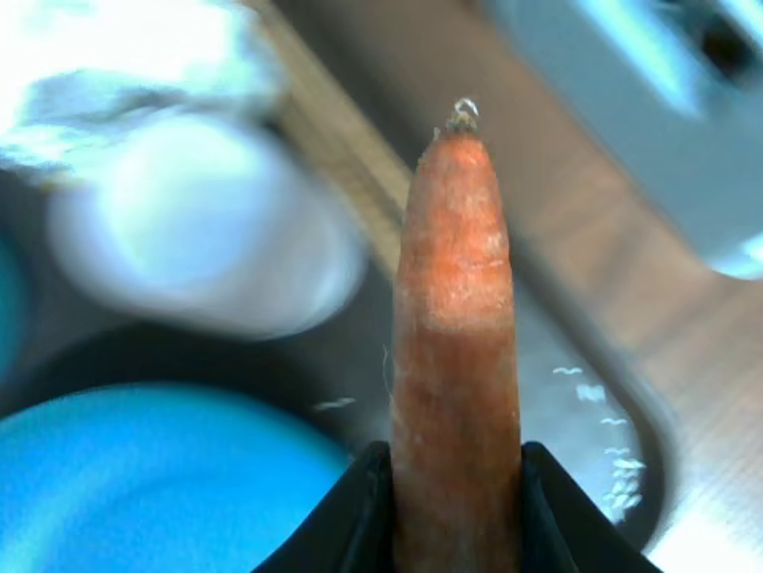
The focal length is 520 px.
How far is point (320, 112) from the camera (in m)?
0.231
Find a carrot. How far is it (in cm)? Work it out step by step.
Pixel: (457, 390)
Edge pixels: (395, 336), (514, 336)
Span in pixels = 514 − 395 = 119 px
Real span ≈ 2.1 cm
Depth = focal length × real span / span in pixels = 520 × 2.1 / 119 = 9.2 cm
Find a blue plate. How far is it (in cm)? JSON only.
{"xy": [143, 476], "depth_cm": 21.3}
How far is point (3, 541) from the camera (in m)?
0.202
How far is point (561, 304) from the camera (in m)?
0.224
